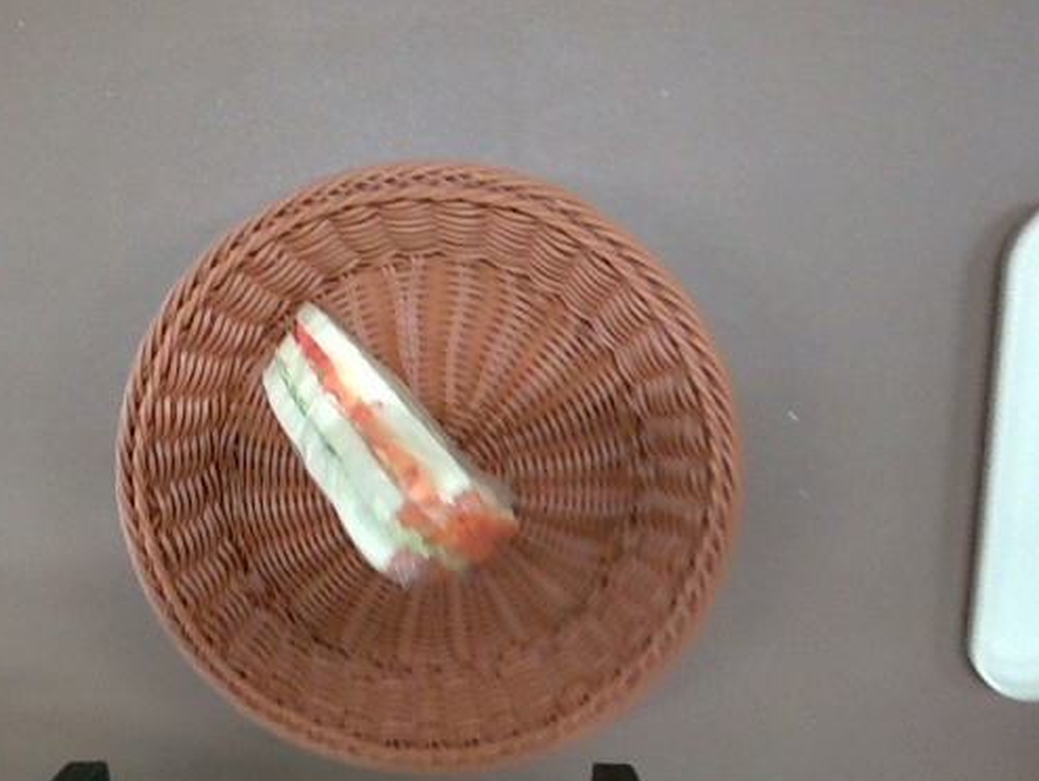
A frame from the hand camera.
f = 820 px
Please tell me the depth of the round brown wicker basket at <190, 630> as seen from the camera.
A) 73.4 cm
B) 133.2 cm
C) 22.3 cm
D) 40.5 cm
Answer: D
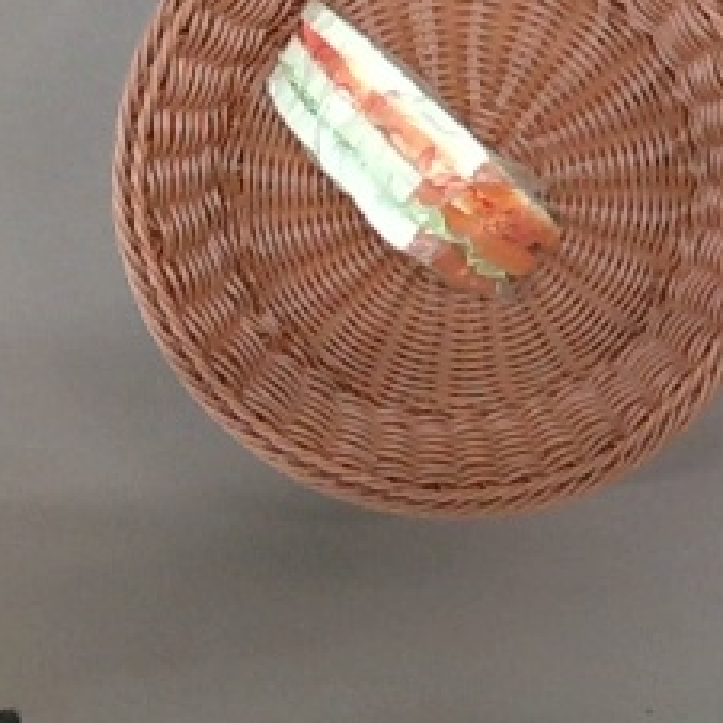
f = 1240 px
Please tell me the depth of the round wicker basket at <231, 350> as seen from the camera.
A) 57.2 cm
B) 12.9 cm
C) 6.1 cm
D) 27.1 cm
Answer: A
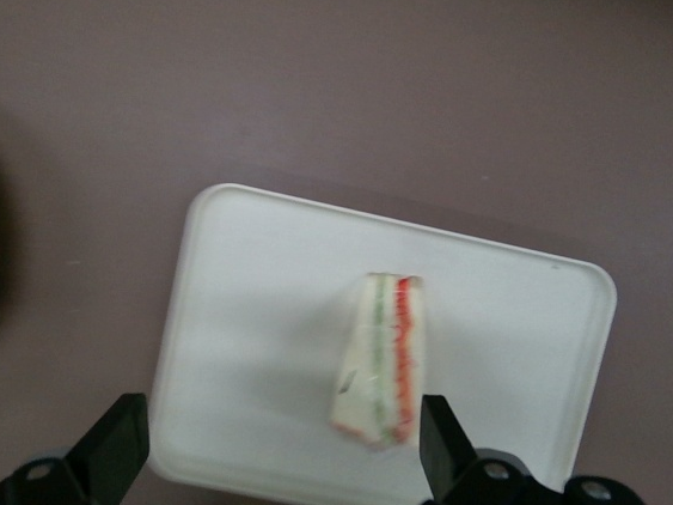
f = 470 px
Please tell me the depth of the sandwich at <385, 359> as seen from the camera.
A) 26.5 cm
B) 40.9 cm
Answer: B
